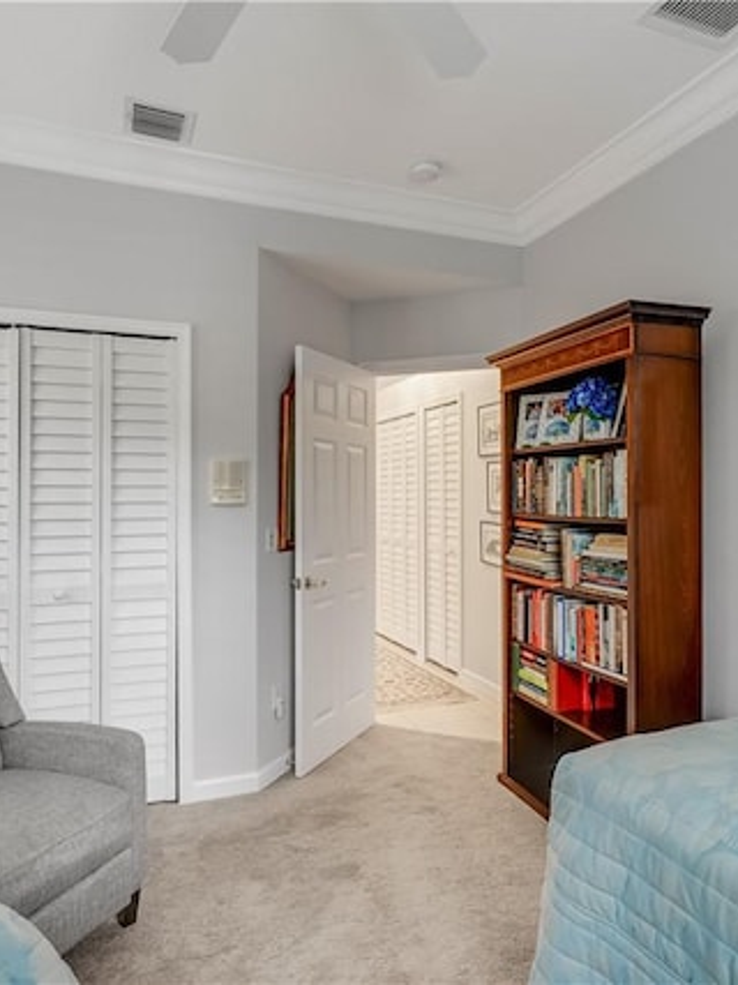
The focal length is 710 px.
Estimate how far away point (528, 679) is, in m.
3.004
